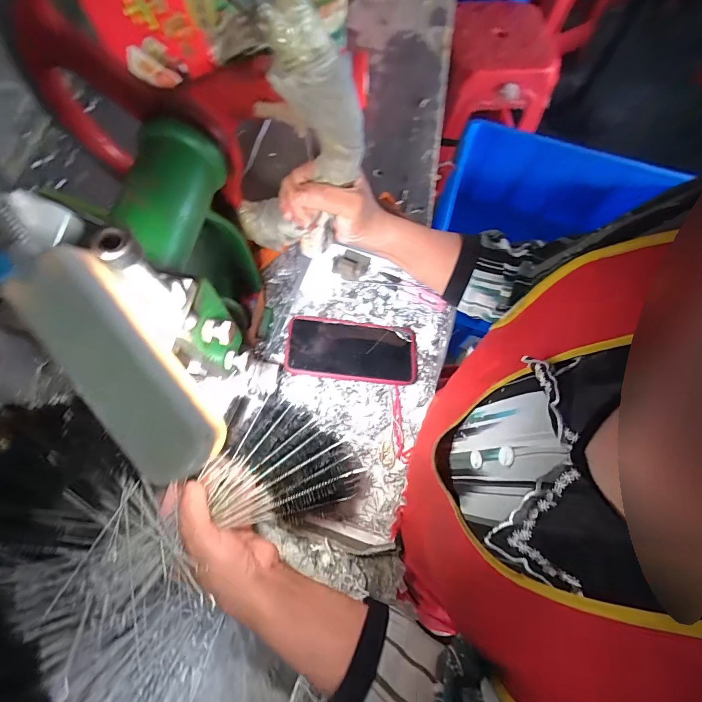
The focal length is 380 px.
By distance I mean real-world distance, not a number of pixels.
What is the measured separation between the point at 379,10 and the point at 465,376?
0.75 metres

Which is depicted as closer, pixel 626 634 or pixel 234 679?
pixel 626 634

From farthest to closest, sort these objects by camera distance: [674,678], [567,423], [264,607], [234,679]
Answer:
[234,679], [264,607], [567,423], [674,678]

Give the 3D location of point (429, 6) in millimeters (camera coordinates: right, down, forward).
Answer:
(152, -662, 728)

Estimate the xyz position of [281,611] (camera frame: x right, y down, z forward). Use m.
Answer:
(-0.052, 0.195, 0.283)

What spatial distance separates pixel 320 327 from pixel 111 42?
50.9 cm

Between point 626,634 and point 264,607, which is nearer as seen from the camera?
point 626,634

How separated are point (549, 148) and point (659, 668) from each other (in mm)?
1027

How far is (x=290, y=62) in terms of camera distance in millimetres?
237

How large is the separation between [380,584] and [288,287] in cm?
37.7

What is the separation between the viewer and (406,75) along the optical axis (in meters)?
0.66

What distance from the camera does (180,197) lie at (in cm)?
27.0

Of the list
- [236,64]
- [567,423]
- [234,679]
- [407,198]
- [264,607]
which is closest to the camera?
[567,423]

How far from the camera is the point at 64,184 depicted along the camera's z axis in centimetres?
57.2

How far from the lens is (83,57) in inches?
10.73

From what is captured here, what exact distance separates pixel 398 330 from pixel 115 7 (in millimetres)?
564

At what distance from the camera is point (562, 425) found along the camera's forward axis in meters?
0.20

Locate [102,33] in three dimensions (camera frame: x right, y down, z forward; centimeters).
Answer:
(-34.3, -44.0, 52.5)

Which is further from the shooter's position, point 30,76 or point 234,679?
point 234,679

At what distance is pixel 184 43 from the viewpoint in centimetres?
54.6

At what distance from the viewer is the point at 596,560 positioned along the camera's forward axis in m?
0.18

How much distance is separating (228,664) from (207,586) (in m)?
0.18

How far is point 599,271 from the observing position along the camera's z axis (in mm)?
231
